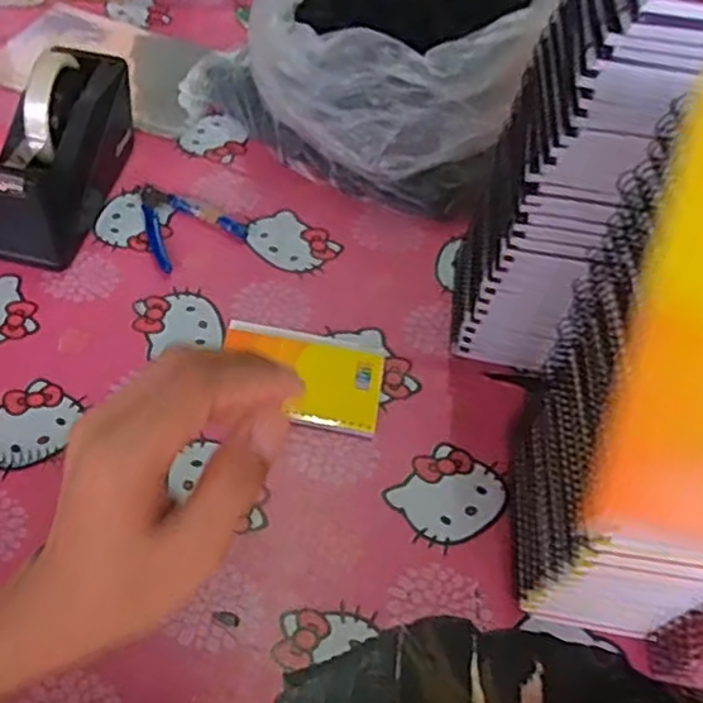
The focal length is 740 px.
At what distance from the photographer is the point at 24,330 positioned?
23.34 inches

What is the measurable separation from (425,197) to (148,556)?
555mm

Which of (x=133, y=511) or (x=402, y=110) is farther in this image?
(x=402, y=110)

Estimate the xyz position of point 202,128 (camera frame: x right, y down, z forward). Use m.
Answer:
(-0.164, -0.238, 0.823)

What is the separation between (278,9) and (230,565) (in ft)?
1.746

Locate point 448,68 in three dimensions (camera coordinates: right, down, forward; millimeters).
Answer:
(73, -227, 671)

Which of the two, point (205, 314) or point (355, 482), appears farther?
point (205, 314)

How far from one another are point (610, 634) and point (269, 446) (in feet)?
1.126

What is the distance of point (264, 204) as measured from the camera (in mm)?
742

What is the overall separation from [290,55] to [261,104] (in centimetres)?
10.3

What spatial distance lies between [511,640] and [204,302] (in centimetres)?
36.6

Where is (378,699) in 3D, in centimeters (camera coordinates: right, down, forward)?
(1.8, 21.7, 44.3)

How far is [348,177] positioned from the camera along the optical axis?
76.1cm

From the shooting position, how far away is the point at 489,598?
1.658 feet

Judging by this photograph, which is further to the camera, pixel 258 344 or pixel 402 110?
pixel 402 110

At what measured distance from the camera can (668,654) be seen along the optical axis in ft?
1.622

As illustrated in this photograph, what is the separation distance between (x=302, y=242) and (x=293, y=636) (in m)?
0.384

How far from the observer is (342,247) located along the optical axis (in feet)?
2.358

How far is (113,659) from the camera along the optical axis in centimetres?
42.7

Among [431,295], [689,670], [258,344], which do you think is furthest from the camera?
[431,295]

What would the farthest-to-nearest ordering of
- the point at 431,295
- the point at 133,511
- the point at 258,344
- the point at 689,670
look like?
the point at 431,295, the point at 258,344, the point at 689,670, the point at 133,511

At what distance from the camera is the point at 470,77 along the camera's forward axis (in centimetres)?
69.0

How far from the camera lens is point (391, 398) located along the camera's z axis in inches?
23.80
